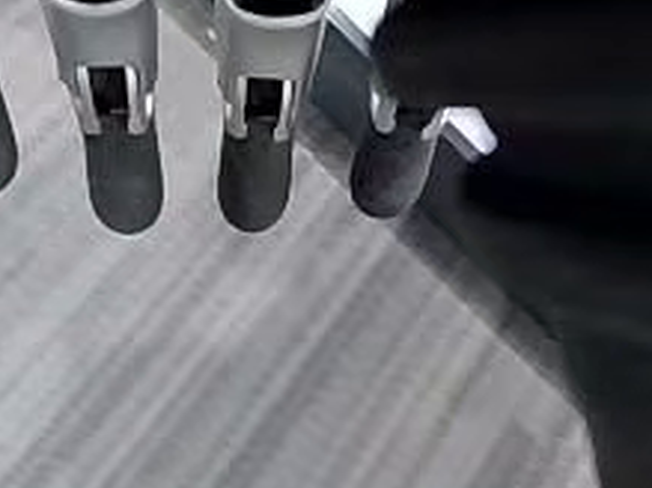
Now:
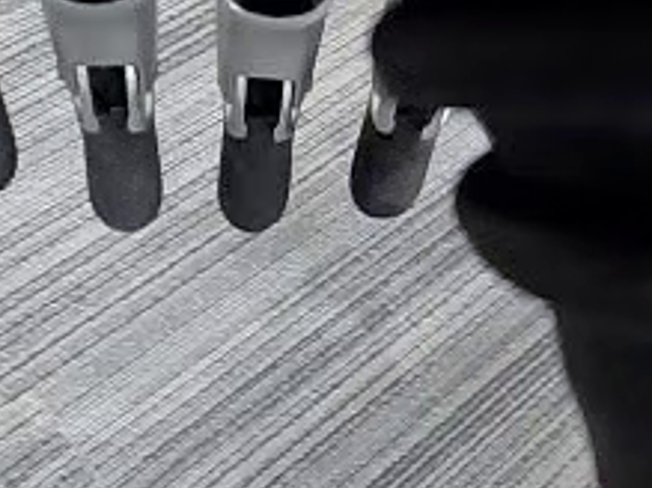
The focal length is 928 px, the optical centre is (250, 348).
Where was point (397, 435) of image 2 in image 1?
[234, 425]
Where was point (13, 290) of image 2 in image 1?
out of view
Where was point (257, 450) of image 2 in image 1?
[90, 479]
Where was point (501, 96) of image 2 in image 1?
on the gripper
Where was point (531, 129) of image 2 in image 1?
on the gripper
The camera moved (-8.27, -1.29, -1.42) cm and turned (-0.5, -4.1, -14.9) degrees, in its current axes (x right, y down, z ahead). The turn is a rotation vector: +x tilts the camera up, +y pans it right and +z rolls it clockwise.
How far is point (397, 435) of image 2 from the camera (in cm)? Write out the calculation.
In image 1: (234, 425)
Lens distortion: small
Without the rotation = (234, 425) rotated by (0.5, 4.1, 14.9) degrees = (281, 419)
Disparity in x = 281 - 397 = -116 px
Pixels from centre = 281 - 250 = 31 px
Depth = (focal length × move right - pixels from centre × move ahead) / disparity = (928 × (-8.27) - 31 × (-1.42)) / (-116) = (-7674.56 - (-44.02)) / (-116) = -7630.54 / (-116) = 65.8 cm
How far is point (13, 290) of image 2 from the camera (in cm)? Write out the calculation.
In image 1: out of view, so can't triangulate
Depth by eye ≈ 57.1 cm
